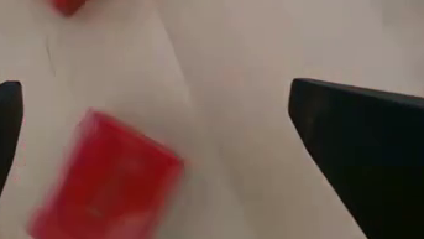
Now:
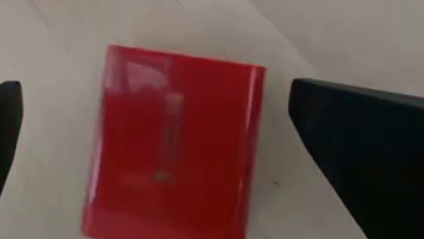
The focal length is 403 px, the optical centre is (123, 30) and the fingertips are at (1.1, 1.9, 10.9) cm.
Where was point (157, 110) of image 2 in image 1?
[109, 166]
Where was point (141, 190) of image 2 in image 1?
[77, 216]
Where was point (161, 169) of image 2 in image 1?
[95, 207]
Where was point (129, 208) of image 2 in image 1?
[65, 226]
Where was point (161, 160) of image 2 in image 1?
[97, 201]
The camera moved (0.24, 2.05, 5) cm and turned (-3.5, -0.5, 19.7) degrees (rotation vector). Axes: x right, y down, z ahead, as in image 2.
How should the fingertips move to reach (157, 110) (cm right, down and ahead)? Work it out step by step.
Same point in image 1: (109, 166)
Lens distortion: small
With the camera's turn undone = (109, 166) rotated by (3.5, 0.5, -19.7) degrees = (154, 136)
Disparity in y = 136 - 110 = 26 px
Pixels from centre = 136 - 30 = 106 px
Depth = (focal length * move down - pixels from centre * move ahead) / disparity = (403 * 2.05 - 106 * 5) / 26 = (826.15 - 530) / 26 = 296.15 / 26 = 11.4 cm
Right of the camera = (x - centre x) * depth / focal length = (157 - 123) * 11.4 / 403 = 1.0 cm
Down from the camera = (y - centre y) * depth / focal length = (110 - 30) * 11.4 / 403 = 2.3 cm
Offset = (right, down, depth) - fingertips = (1.0, 2.3, 11.4) - (1.1, 1.9, 10.9) = (-0.1, 0.4, 0.5) cm
Would the fingertips close on that exact spot? yes
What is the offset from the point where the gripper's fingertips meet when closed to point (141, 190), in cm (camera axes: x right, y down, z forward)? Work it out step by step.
Same point in image 1: (77, 216)
Lens distortion: small
With the camera's turn undone = (77, 216) rotated by (3.5, 0.5, -19.7) degrees = (141, 191)
Disparity in y = 191 - 190 = 1 px, too small to triangulate
Depth by eye ≈ 10.9 cm
Right of the camera = (x - centre x) * depth / focal length = (141 - 123) * 10.9 / 403 = 0.5 cm
Down from the camera = (y - centre y) * depth / focal length = (190 - 30) * 10.9 / 403 = 4.3 cm
Offset = (right, down, depth) - fingertips = (0.5, 4.3, 10.9) - (1.1, 1.9, 10.9) = (-0.6, 2.4, 0.0) cm
Would the fingertips close on that exact spot? no
